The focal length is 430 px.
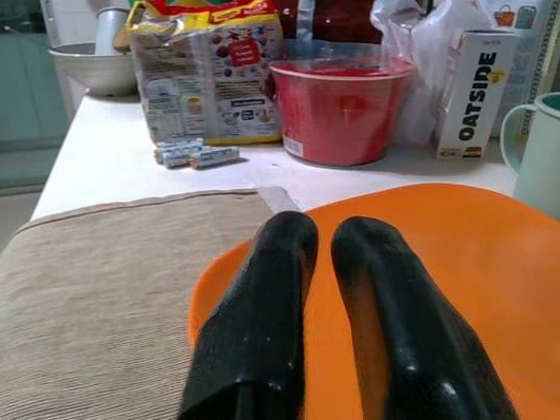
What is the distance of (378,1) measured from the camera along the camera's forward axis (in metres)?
0.40

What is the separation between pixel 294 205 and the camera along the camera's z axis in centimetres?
32.4

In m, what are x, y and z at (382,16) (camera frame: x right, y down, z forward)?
(0.093, -0.177, 0.384)

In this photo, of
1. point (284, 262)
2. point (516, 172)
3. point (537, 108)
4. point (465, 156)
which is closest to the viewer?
point (284, 262)

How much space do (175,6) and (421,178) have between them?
28.9cm

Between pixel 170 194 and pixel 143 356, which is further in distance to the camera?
pixel 170 194

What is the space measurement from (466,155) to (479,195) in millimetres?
129

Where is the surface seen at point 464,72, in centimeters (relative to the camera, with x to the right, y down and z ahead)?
(15.7, -11.7, 35.8)

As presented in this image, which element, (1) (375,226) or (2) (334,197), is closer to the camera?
(1) (375,226)

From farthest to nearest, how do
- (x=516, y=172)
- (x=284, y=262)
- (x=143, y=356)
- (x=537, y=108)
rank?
(x=516, y=172)
(x=537, y=108)
(x=143, y=356)
(x=284, y=262)

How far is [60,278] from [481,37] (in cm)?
35.1

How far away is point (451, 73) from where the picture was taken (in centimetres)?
36.4

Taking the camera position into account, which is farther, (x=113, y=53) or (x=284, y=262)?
(x=113, y=53)

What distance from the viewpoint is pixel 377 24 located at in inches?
15.48

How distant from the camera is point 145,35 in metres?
0.39

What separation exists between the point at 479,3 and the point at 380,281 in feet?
1.22

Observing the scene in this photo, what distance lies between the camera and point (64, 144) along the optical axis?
44.3 centimetres

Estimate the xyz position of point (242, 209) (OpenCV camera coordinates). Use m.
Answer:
(-0.028, 0.000, 0.313)

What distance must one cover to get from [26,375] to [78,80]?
20.62 inches

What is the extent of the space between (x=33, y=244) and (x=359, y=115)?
26.2 centimetres

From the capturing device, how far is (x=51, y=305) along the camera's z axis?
221 millimetres

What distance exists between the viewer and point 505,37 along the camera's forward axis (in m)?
0.34

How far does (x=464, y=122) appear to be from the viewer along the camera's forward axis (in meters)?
0.38
